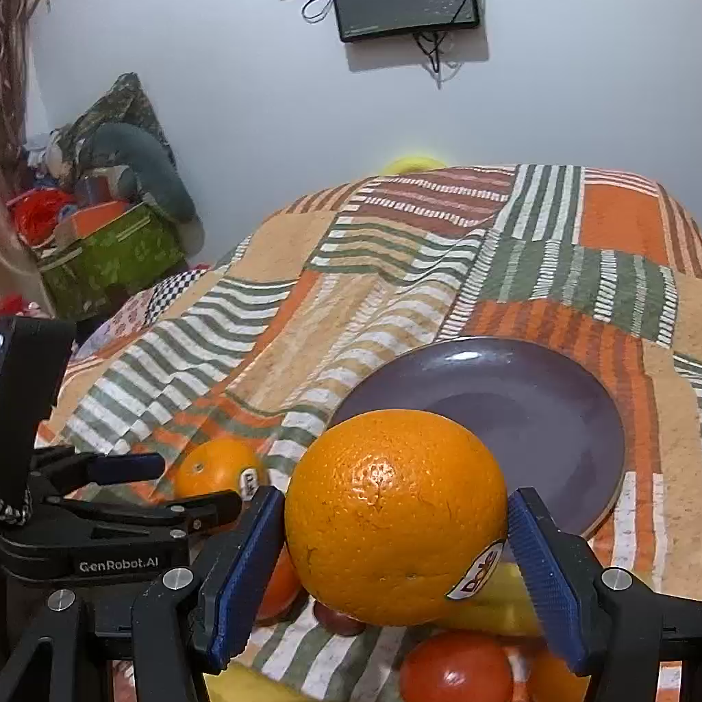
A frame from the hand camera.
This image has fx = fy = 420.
Toward which side of the frame must the large orange located at x=395, y=516 be moved to get to the purple plate located at x=570, y=417? Say left or right.
right
So to get the large orange located at x=395, y=516 to the purple plate located at x=570, y=417, are we moving it closer to the camera or farther from the camera?
farther
Would the robot find the large orange located at x=395, y=516 too wide for its fingers, which open to 10 centimeters? True or false?
false
